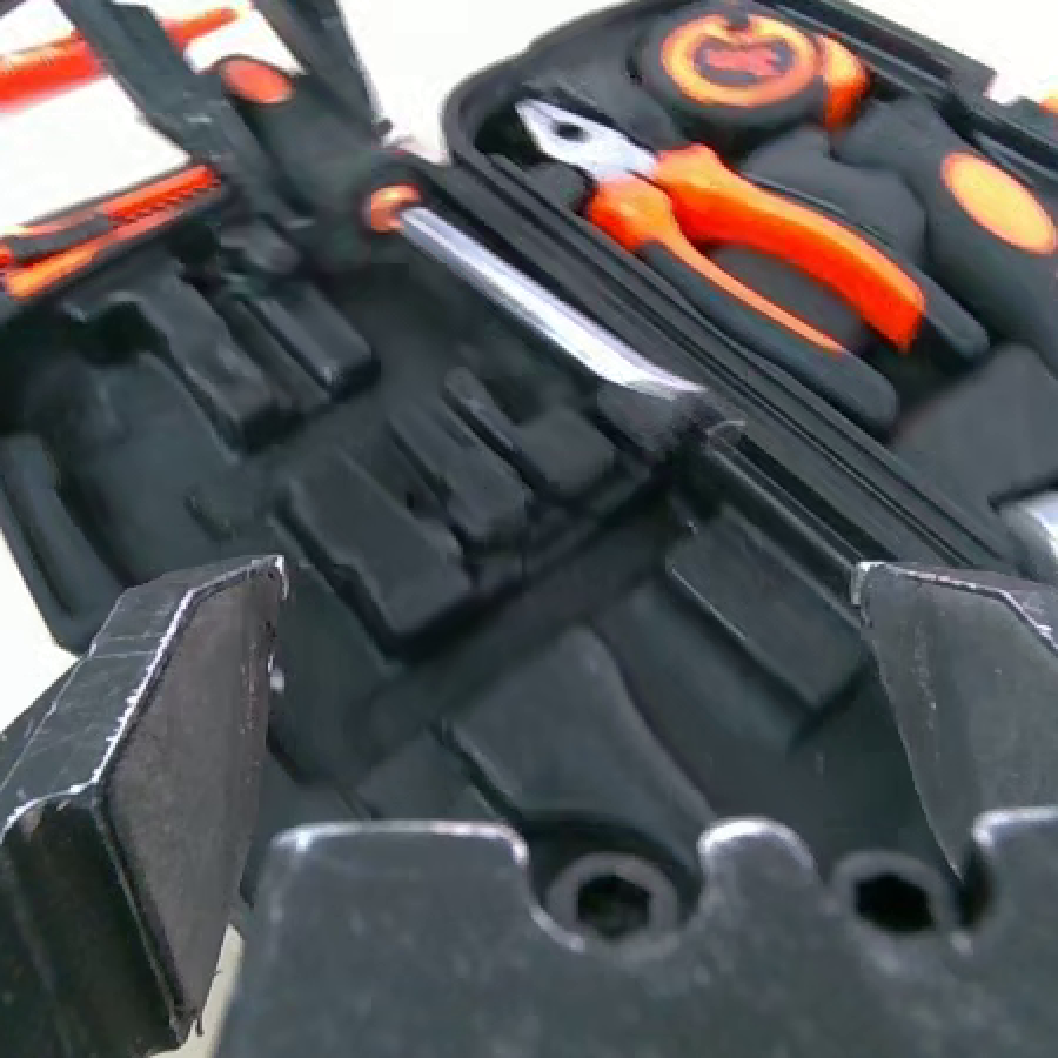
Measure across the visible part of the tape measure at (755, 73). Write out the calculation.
Actual size ≈ 6.9 cm
Opposite edges: (637, 63), (867, 84)
Size in pixels = √((867 - 637)² + (84 - 63)²) = 231 px
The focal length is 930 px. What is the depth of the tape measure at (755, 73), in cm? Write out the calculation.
Depth = focal length · actual size / size in pixels = 930 · 6.9 / 231 = 27.8 cm
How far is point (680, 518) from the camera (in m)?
0.209
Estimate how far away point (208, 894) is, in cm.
7.3
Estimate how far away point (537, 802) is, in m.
0.168
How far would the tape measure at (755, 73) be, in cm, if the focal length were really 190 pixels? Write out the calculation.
Depth = focal length · actual size / size in pixels = 190 · 6.9 / 231 = 5.7 cm
